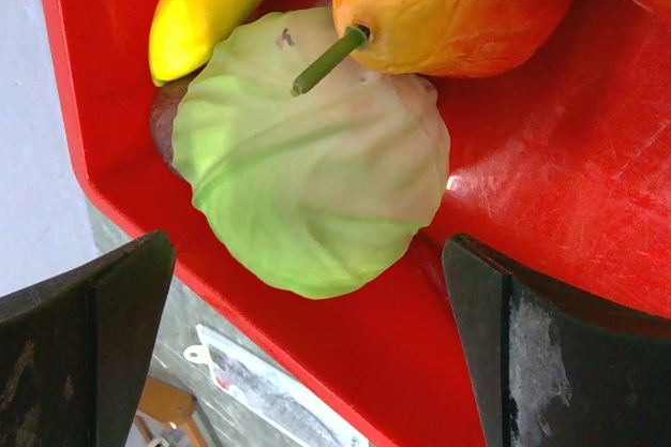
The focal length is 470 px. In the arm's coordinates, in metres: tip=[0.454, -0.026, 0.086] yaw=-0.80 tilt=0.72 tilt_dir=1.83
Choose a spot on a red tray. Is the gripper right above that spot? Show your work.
Red tray: pixel (611, 152)
Going straight down, the gripper lands at: (306, 245)
Error right in the image ≈ 0.068 m
Error up in the image ≈ 0.026 m
Image right, in the arm's axes = (cos(yaw), sin(yaw)) = (cos(-0.80), sin(-0.80)) = (0.697, -0.717)
Image up, in the arm's axes = (-sin(yaw), cos(yaw)) = (0.717, 0.697)
Move = error right × image right + error up × image up = 0.068 × (0.697, -0.717) + 0.026 × (0.717, 0.697) = (0.066, -0.031) m
Target = tip + move = (0.454, -0.026) + (0.066, -0.031) = (0.520, -0.057) m
Distance to move = √(0.066² + (-0.031)²) = 0.073 m
Lined up (within 0.02 m)? 0.073 ≥ 0.02, so no
